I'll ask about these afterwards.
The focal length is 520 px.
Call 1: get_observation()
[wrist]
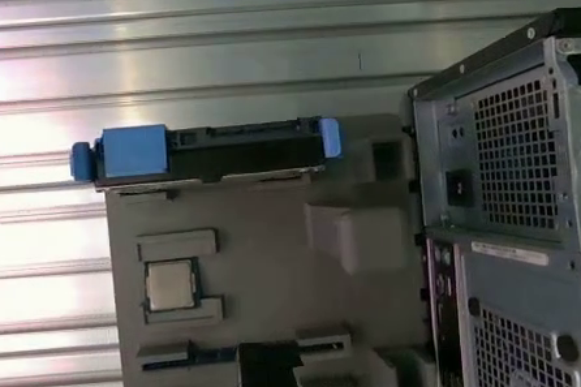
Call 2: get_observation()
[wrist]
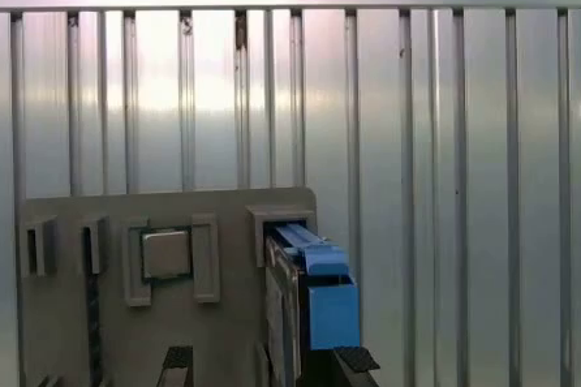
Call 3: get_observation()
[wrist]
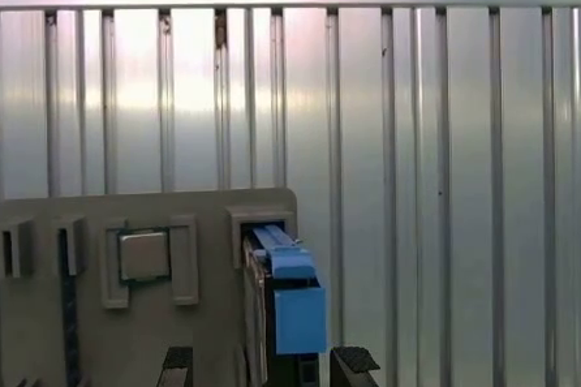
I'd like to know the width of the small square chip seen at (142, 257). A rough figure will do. 3 cm.
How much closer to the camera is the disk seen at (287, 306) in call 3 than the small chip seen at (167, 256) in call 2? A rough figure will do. 14 cm.
